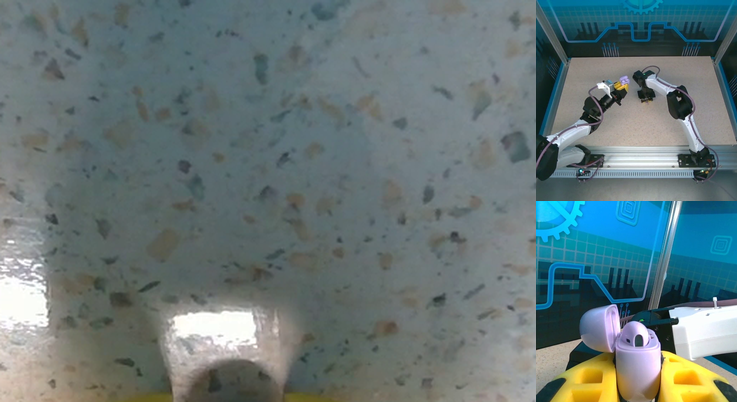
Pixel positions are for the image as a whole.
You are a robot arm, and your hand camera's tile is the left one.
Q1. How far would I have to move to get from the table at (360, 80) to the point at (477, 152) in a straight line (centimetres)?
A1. Roughly 1.9 cm.

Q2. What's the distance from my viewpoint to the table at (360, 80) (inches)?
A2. It's roughly 2.8 in from the lens.

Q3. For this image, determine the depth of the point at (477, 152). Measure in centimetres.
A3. That's 7.6 cm.

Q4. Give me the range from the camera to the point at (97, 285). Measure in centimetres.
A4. The depth is 7.9 cm.

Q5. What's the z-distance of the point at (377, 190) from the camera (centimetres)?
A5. Approximately 7.7 cm.

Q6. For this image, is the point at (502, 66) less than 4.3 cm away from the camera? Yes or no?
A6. no

